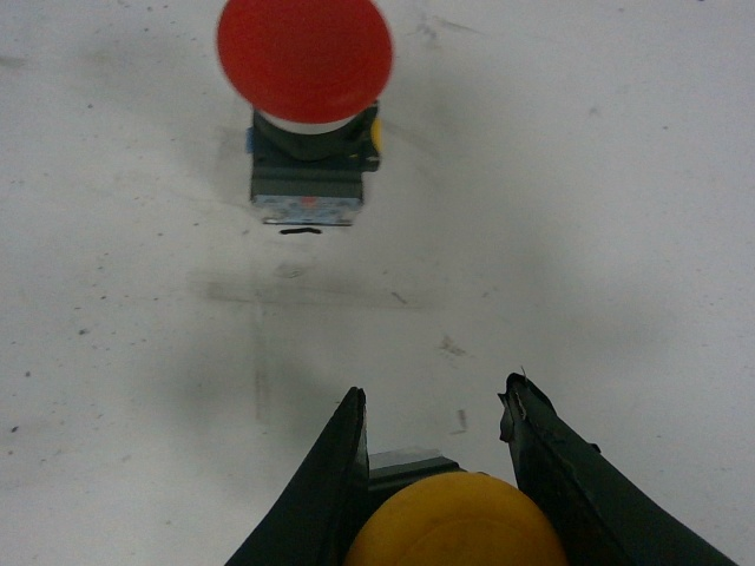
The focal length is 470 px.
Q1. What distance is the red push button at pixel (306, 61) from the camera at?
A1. roughly 10.1 cm

